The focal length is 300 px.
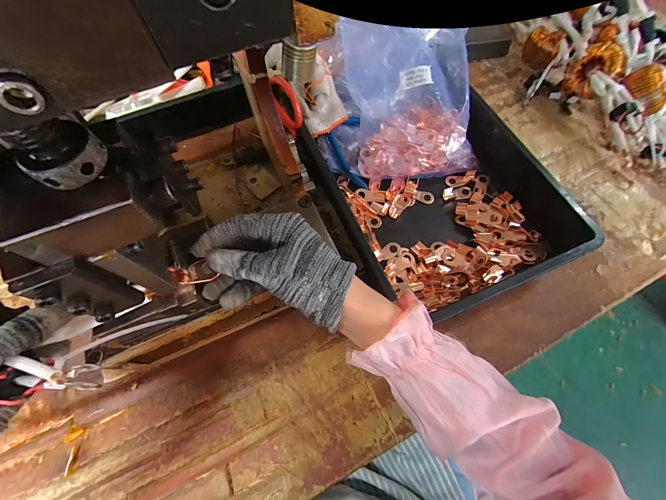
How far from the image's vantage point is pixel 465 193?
42.1 centimetres

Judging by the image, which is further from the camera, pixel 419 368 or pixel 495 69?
pixel 495 69

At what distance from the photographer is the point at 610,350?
973 mm

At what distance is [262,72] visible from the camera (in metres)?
0.275

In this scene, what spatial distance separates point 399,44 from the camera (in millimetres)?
414

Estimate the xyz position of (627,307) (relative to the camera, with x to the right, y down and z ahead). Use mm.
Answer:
(995, 193, 1017)

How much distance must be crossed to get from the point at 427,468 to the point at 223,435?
0.292m

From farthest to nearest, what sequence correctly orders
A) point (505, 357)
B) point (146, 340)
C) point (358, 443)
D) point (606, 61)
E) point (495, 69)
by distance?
1. point (495, 69)
2. point (606, 61)
3. point (505, 357)
4. point (358, 443)
5. point (146, 340)

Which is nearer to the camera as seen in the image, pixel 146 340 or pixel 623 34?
pixel 146 340

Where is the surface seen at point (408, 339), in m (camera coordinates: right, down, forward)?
(0.057, 0.067, 0.226)

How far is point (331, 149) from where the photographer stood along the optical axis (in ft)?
1.433

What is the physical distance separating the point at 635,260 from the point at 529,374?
2.575 feet

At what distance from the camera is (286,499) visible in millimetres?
289

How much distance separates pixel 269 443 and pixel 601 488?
0.269m

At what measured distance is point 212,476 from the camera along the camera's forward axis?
29.6 centimetres

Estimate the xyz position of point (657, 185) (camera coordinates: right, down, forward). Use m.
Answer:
(0.470, -0.094, 0.435)

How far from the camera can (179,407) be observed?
1.061 ft

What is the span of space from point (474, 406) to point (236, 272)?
19.6 centimetres

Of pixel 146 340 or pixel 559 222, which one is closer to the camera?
pixel 146 340

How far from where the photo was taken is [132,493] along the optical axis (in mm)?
291

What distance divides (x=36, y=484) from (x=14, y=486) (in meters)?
0.021

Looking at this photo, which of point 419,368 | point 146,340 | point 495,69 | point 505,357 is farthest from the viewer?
point 495,69

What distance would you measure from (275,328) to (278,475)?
0.469 feet
